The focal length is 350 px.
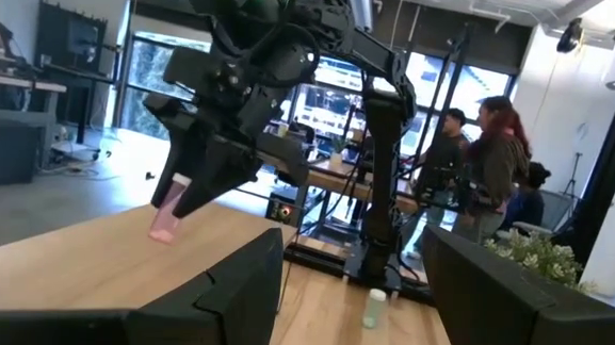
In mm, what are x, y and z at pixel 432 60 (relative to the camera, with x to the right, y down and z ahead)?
(1591, -1432, 4367)

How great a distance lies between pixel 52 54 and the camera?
12.023 feet

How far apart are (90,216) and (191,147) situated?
2.777 metres

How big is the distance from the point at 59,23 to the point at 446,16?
4.449 m

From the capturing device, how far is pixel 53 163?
3.471m

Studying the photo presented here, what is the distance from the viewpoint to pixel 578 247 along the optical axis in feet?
2.090

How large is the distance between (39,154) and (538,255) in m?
3.833

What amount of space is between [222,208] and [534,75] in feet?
16.347

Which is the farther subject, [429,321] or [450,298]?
[429,321]

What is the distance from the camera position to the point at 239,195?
3.732 meters

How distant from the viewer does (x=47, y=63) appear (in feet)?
11.785

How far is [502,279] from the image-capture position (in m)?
0.067

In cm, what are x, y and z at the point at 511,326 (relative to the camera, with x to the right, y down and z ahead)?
(3.8, 2.9, 6.2)

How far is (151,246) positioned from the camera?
1.171 feet

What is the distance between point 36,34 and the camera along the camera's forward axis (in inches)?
140.79

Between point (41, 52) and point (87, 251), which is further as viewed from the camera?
point (41, 52)

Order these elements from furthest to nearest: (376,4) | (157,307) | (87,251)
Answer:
(376,4)
(87,251)
(157,307)

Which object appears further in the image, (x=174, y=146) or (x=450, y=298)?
(x=174, y=146)

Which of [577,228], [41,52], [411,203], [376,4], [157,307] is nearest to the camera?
[157,307]

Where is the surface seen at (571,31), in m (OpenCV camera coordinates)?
(3.233, -1.728, 4.107)

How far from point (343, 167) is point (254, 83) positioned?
7.135ft

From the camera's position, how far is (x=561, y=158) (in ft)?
13.980

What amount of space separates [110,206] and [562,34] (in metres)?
5.375
